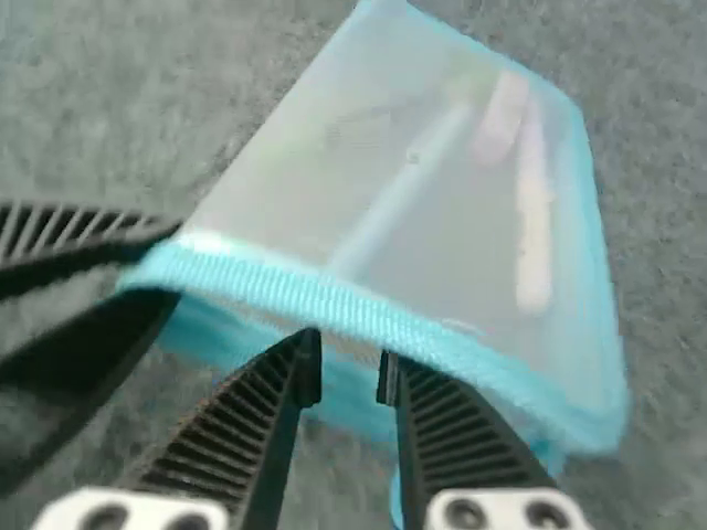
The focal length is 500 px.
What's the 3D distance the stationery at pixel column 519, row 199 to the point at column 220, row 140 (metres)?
Roughly 0.145 m
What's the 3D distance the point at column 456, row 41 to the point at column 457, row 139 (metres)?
Roughly 0.056 m
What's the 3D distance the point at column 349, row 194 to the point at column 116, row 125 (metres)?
Roughly 0.116 m
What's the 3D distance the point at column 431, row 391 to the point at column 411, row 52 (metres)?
Roughly 0.200 m
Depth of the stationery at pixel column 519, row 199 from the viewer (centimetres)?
Roughly 23.3 cm
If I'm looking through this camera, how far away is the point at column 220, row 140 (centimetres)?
Roughly 23.8 cm
